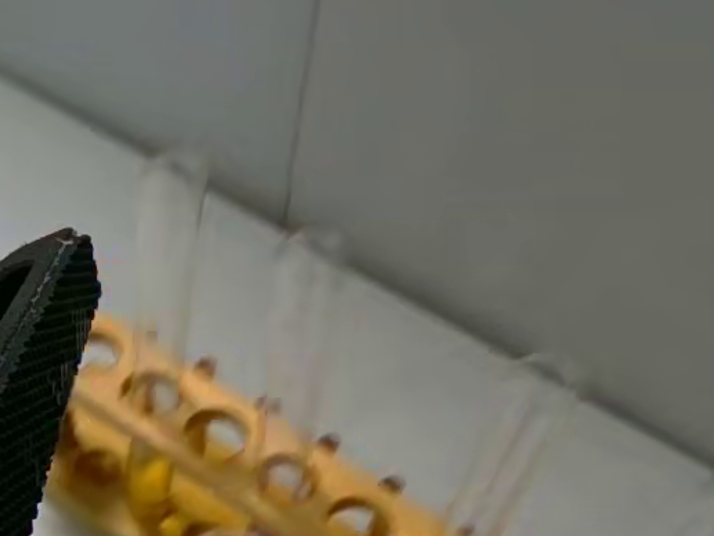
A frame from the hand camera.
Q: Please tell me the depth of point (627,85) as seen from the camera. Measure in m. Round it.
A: 0.39 m.
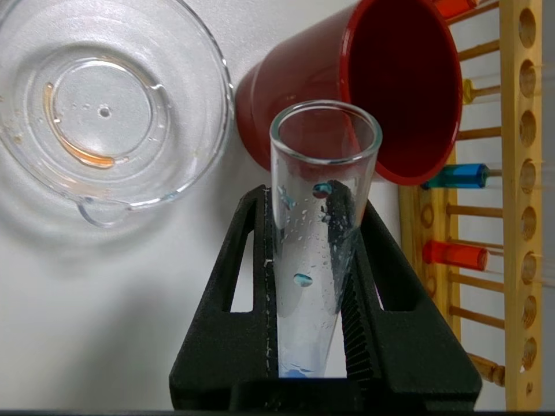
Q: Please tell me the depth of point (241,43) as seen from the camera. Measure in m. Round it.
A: 0.21 m.
